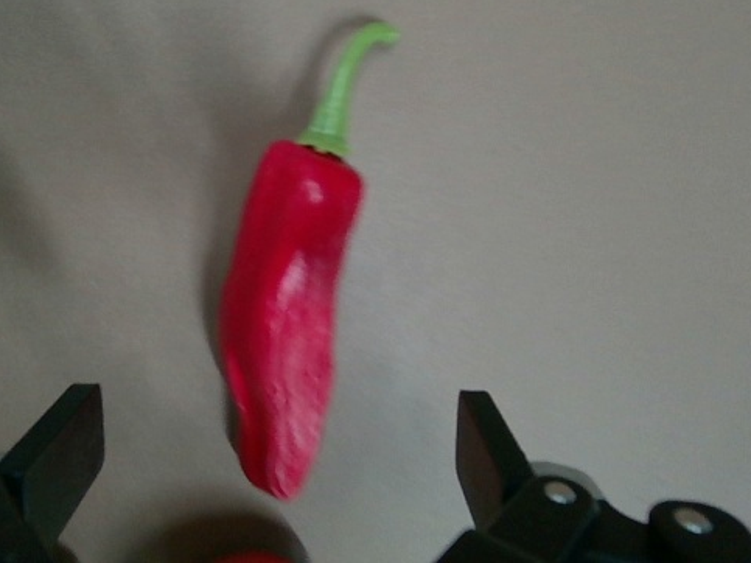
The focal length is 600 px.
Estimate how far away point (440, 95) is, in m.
0.22
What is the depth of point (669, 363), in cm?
27.0
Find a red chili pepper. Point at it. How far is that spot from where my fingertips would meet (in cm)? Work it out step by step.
Where the fingertips would meet: pixel (281, 424), depth ≈ 16.4 cm
Red chili pepper: pixel (302, 206), depth ≈ 17.4 cm
Ahead = object depth - fingertip depth = 17.4 - 16.4 = 1.0 cm
Right of the fingertips ≈ 0.6 cm
Down from the fingertips ≈ -5.9 cm
Straight-line distance = √(ahead² + right² + down²) = √(1.0² + 0.6² + (-5.9)²) = 6.0 cm
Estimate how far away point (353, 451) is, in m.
0.24
